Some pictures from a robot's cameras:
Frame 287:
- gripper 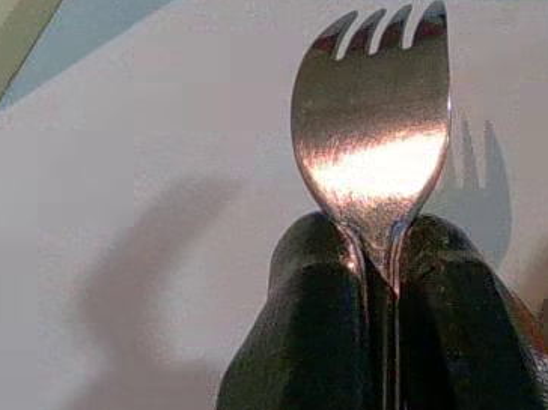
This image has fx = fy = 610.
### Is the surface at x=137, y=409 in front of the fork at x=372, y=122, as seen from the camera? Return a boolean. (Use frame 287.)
False

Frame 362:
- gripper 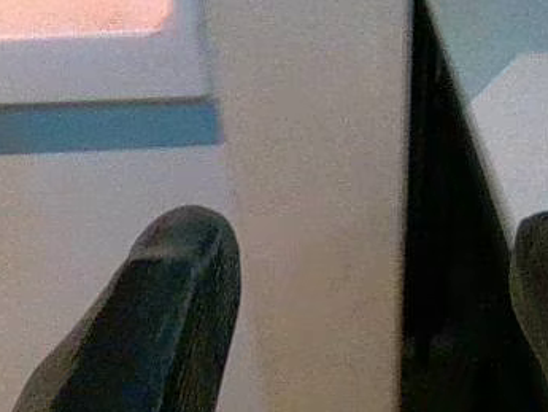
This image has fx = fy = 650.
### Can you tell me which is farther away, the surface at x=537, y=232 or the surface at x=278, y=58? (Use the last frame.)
The surface at x=278, y=58.

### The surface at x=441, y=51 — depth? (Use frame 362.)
Approx. 445 mm.

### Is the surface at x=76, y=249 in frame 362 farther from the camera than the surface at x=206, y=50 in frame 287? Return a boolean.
True

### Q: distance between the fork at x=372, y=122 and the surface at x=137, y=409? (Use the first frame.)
Approx. 75 mm.

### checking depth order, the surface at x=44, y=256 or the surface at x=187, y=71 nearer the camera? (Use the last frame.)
The surface at x=187, y=71.

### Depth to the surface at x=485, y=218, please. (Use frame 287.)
Approx. 150 mm.

